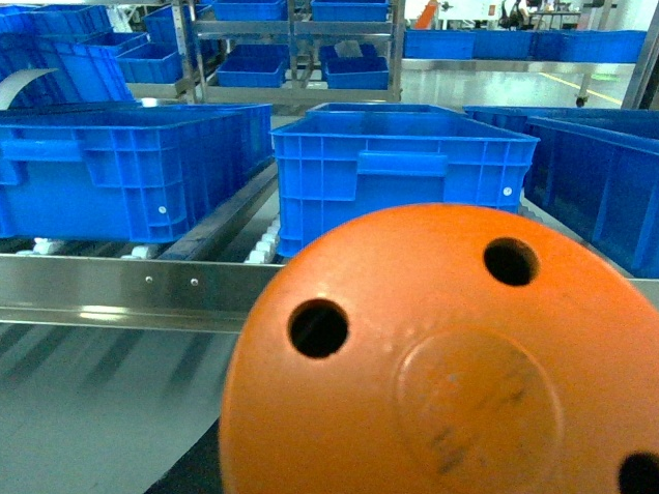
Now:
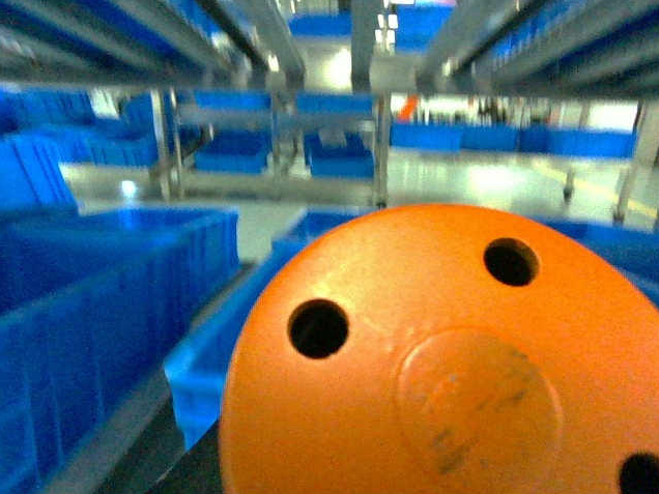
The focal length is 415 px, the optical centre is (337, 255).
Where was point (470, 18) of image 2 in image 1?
out of view
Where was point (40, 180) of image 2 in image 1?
[110, 82]
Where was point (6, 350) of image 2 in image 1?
[172, 145]
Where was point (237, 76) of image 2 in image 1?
out of view
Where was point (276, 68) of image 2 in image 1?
out of view
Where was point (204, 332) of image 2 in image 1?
[282, 131]
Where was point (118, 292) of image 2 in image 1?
[211, 136]
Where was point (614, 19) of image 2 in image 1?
out of view
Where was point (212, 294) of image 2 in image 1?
[257, 169]
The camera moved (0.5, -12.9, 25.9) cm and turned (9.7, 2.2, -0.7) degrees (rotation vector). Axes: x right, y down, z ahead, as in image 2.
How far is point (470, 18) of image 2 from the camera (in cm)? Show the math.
Match in image 1: out of view, so can't triangulate
Depth by eye ≈ 58.0 cm
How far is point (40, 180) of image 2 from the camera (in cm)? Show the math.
Match in image 1: (110, 82)
Lens distortion: small
Corrected for the turn = (110, 82) rotated by (-9.7, -2.2, 0.7) degrees = (104, 154)
Disparity in x = 104 − 40 = 64 px
Pixels from centre = 104 − 337 = -233 px
Depth = (focal length × move right − pixels from centre × move ahead) ÷ disparity = (415 × 0.5 − (-233) × 25.9) ÷ 64 = (207.5 − (-6034.7)) ÷ 64 = 6242.2 ÷ 64 = 97.5 cm
